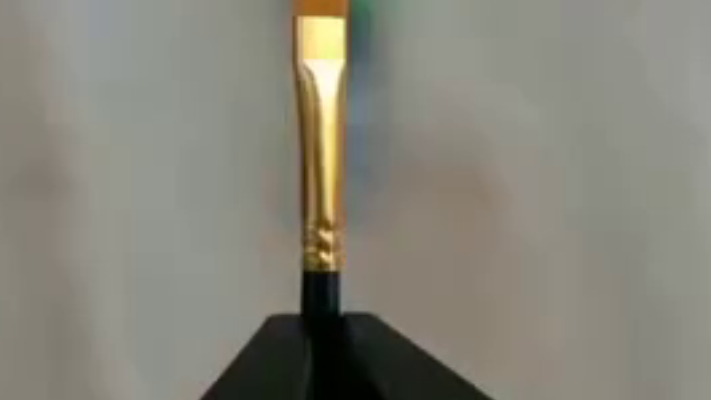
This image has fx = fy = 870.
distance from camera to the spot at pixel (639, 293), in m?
0.183
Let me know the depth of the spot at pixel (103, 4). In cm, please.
19.6
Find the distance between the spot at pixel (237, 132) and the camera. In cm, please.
19.0
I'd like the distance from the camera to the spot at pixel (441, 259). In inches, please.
7.3
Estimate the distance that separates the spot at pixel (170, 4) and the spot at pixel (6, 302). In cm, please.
7.6
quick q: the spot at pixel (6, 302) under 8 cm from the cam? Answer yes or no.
No
